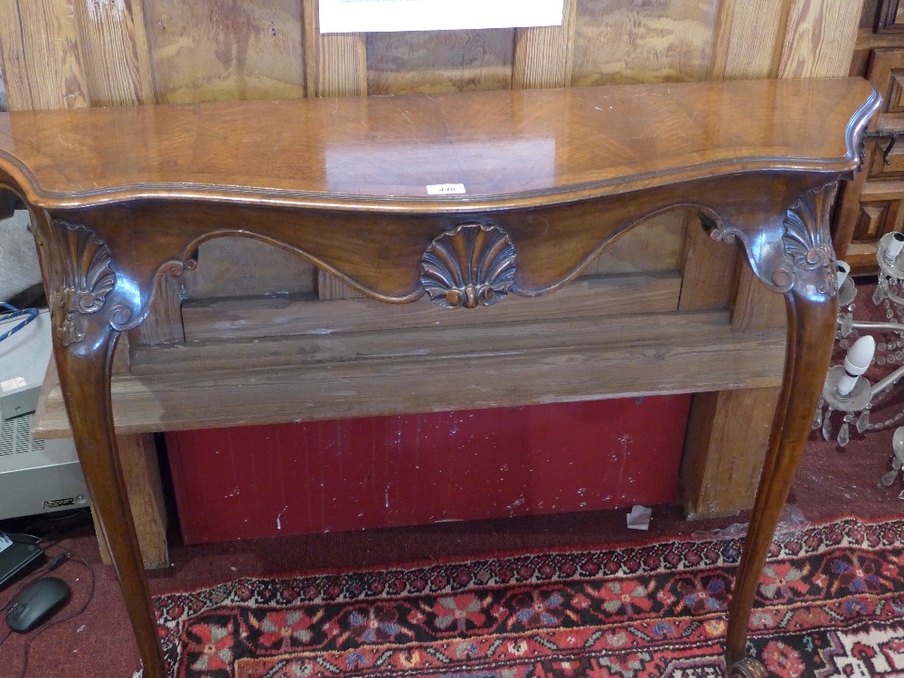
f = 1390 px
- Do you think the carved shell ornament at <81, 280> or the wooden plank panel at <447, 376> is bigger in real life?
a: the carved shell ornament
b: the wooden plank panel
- b: the wooden plank panel
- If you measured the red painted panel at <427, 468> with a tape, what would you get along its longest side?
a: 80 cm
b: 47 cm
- a: 80 cm
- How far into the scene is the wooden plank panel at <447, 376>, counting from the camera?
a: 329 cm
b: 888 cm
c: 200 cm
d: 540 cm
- c: 200 cm
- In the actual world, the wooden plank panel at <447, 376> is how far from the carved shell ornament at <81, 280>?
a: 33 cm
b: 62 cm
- b: 62 cm
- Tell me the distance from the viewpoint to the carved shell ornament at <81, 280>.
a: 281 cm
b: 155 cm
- b: 155 cm
